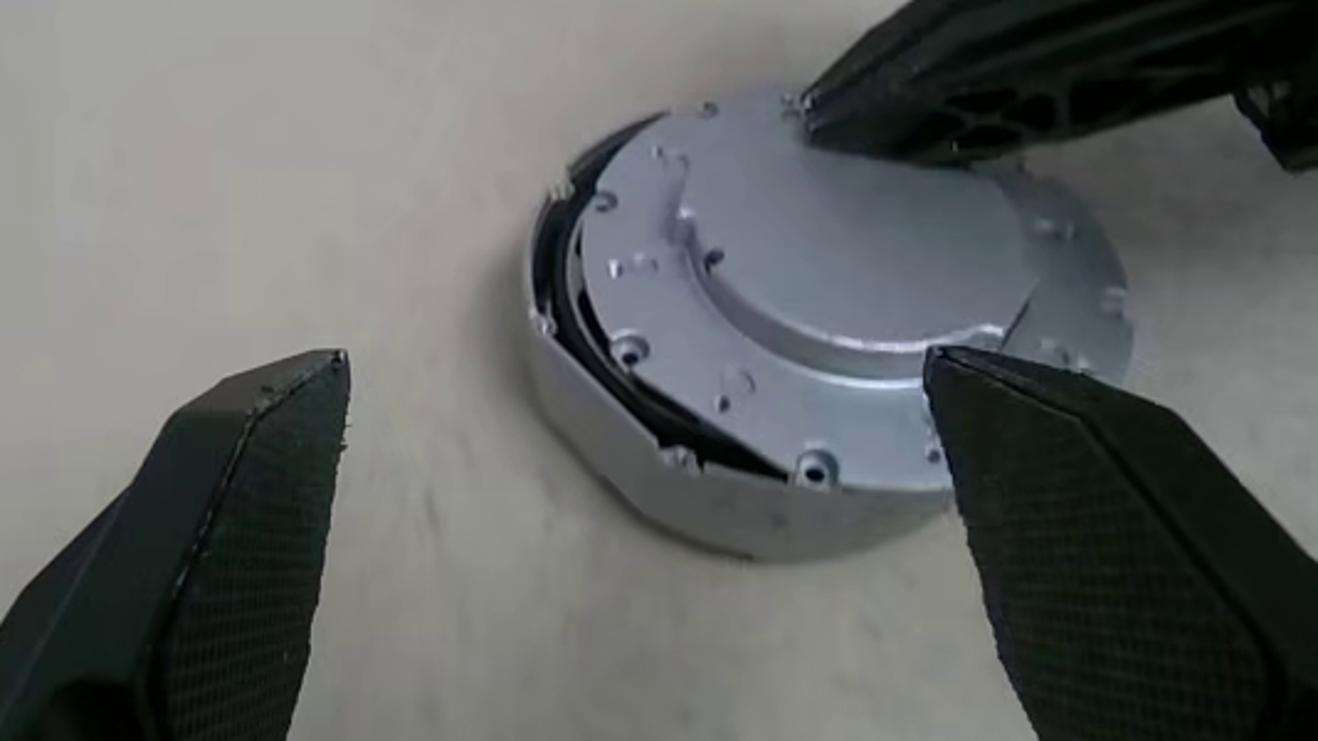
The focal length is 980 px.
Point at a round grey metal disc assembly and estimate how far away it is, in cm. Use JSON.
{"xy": [744, 290], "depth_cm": 14.4}
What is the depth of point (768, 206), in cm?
15.6
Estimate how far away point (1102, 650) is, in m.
0.07
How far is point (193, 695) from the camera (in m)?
0.06
